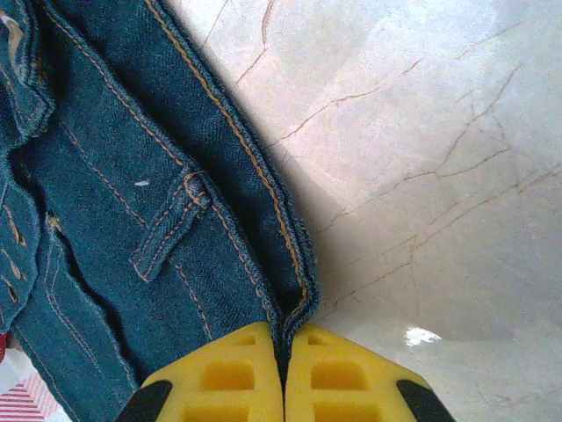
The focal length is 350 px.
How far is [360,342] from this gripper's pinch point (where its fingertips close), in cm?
2.5

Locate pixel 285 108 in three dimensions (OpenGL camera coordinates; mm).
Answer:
(2, 26, -87)

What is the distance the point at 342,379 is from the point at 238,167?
0.060 m

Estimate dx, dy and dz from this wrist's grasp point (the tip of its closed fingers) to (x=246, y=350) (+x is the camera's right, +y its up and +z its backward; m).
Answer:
(-0.008, 0.005, 0.019)

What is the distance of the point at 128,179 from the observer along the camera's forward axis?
0.121 metres

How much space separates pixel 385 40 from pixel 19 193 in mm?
187

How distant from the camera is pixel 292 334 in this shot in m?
0.081

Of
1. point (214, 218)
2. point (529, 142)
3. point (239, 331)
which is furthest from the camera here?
point (214, 218)

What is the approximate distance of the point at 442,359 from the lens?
8.6cm

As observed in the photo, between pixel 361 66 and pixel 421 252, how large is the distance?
0.044 metres

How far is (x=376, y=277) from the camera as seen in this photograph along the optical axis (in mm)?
89

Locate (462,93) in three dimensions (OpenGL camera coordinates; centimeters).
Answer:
(3.4, 2.2, -6.3)

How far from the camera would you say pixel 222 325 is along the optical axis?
118mm

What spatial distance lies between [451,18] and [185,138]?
75 millimetres

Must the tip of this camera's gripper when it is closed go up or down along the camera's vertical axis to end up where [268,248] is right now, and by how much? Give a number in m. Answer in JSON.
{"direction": "up", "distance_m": 0.025}

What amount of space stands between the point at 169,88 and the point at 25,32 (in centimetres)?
5.8

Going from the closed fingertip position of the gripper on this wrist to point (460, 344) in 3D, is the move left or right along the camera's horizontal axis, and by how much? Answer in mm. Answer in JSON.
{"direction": "right", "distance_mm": 43}

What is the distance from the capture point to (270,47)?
8.3cm

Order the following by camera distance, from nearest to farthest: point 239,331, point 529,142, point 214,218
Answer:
point 529,142, point 239,331, point 214,218

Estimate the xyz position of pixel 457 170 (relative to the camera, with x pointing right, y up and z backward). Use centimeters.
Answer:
(3.6, 0.8, -6.9)

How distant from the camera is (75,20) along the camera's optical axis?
11.4cm

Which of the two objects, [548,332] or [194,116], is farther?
[194,116]

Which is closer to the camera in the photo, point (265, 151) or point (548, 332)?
point (548, 332)

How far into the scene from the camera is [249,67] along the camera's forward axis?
0.089m

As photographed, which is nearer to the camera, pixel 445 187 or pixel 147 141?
pixel 445 187

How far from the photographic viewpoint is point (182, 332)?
136 millimetres

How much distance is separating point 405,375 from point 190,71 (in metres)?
0.091
